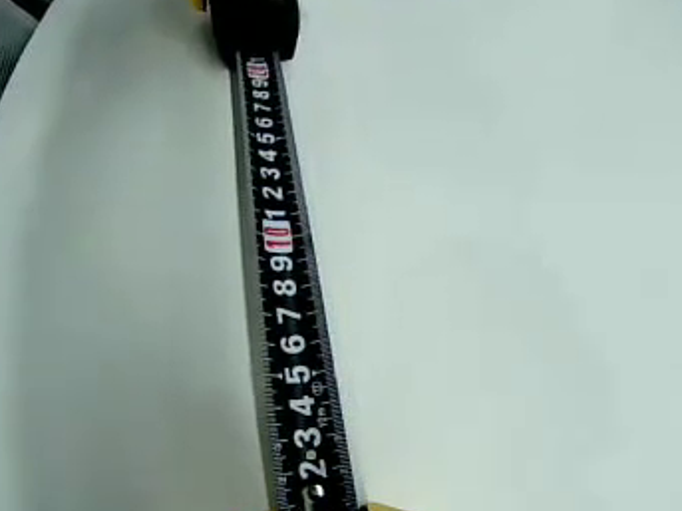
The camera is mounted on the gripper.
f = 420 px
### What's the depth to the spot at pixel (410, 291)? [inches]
6.0 in

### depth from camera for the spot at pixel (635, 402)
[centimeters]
13.8 cm

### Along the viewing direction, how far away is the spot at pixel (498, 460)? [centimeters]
12.7 cm

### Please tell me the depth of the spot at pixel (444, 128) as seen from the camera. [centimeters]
19.2 cm

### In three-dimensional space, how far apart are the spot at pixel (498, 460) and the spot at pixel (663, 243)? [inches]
5.9 in

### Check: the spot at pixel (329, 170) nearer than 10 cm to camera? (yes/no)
No

